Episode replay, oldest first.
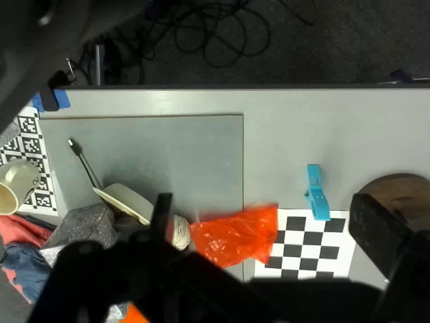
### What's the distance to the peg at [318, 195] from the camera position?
62.6 centimeters

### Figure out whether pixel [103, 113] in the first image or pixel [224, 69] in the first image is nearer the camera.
Pixel [103, 113] in the first image

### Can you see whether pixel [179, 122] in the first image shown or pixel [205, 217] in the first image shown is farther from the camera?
Pixel [205, 217] in the first image shown

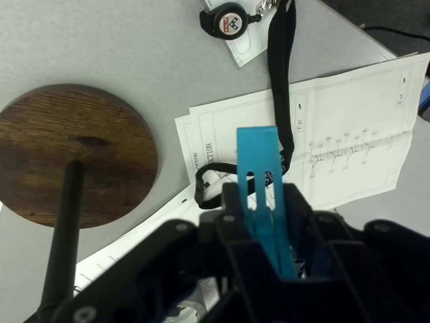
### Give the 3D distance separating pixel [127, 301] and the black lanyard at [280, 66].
28.7 centimeters

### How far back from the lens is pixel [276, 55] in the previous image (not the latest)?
131.2 centimeters

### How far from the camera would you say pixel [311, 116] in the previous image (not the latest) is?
61.2 centimeters

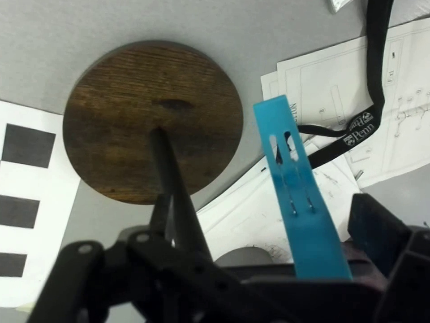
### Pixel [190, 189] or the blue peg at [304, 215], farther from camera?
Pixel [190, 189]

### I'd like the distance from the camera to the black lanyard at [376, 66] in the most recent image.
33.7 centimeters

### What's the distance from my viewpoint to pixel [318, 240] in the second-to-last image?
11.5 centimeters

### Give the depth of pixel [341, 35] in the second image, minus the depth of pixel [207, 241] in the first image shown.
-40.7 centimeters

